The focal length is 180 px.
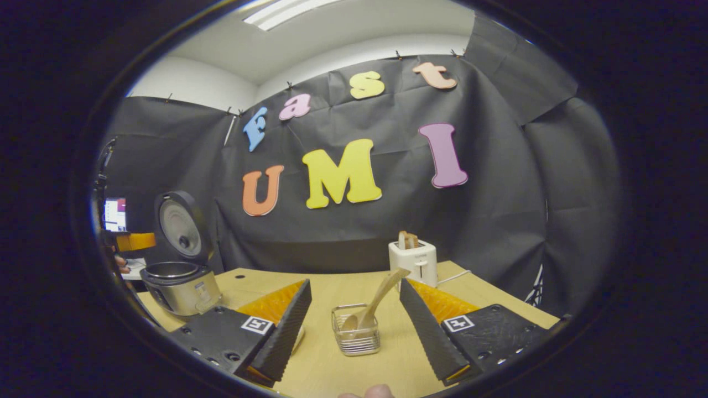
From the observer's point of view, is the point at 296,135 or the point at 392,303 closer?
the point at 392,303

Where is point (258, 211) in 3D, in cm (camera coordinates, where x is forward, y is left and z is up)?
(96.6, 54.7, 2.1)

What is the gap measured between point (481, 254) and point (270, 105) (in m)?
1.717

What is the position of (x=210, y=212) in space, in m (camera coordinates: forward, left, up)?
(1.032, 1.030, 0.016)

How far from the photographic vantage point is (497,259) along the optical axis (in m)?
0.570

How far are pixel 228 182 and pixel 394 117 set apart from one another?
46.39 inches

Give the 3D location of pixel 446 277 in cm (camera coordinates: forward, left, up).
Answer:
(55.0, -33.4, -25.4)

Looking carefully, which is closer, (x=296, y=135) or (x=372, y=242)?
(x=372, y=242)

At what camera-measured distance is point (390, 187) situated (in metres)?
0.718

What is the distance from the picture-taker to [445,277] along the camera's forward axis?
21.85 inches

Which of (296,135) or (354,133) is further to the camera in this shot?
(296,135)

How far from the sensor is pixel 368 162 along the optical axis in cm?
75.6

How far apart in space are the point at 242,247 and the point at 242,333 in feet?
3.829

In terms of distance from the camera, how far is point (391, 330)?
1.027 ft

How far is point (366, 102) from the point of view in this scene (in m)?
0.782

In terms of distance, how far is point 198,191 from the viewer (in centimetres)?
96.7

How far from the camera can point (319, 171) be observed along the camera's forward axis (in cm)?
84.0

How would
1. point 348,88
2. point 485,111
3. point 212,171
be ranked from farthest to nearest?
1. point 212,171
2. point 348,88
3. point 485,111

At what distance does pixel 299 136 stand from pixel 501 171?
103.1cm

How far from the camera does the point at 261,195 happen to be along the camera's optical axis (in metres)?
0.973

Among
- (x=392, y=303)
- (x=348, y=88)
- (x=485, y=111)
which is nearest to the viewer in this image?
(x=392, y=303)

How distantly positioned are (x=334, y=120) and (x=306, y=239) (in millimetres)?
710

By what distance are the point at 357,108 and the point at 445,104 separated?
44.9 centimetres
